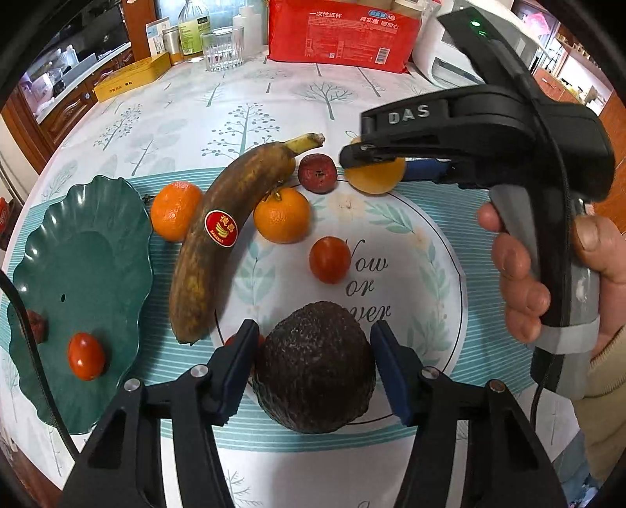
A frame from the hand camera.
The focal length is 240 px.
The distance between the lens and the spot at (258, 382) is 9.8 centimeters.
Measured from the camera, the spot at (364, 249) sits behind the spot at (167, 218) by 3.8 centimeters.
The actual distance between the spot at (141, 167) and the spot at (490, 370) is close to 39.4 centimeters.
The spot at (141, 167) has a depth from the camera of 20.1 centimeters.
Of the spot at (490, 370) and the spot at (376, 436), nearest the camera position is the spot at (376, 436).
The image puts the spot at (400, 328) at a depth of 15.7 centimeters.
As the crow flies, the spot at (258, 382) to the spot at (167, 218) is 12.2 centimeters.
